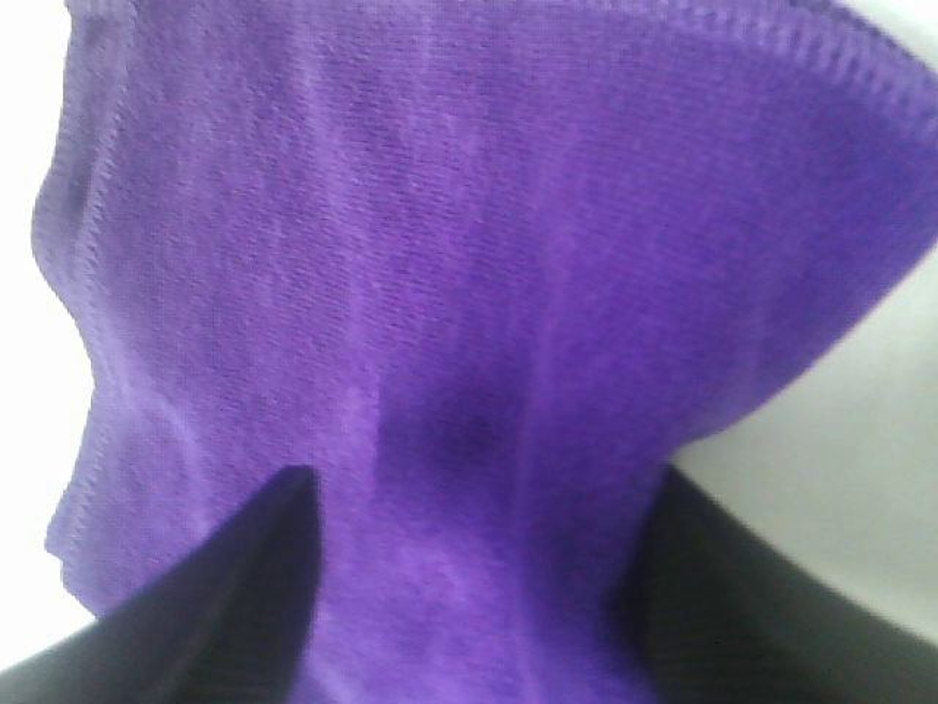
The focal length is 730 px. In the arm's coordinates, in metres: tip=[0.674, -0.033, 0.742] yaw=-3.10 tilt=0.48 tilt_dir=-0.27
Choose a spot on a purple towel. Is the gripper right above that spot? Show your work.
Purple towel: pixel (463, 257)
Spot straight below the gripper: (478, 509)
Error right in the image ≈ -0.002 m
Error up in the image ≈ 0.043 m
Image right, in the arm's axes = (cos(yaw), sin(yaw)) = (cos(-3.10), sin(-3.10)) = (-0.999, -0.042)
Image up, in the arm's axes = (-sin(yaw), cos(yaw)) = (0.042, -0.999)
Move = error right * image right + error up * image up = -0.002 * (-0.999, -0.042) + 0.043 * (0.042, -0.999) = (0.004, -0.043) m
Target = tip + move = (0.674, -0.033) + (0.004, -0.043) = (0.678, -0.076) m
Length of the move = sqrt(0.004^2 + (-0.043)^2) = 0.043 m
Lined up (within 0.02 m)? 0.043 >= 0.02, so no
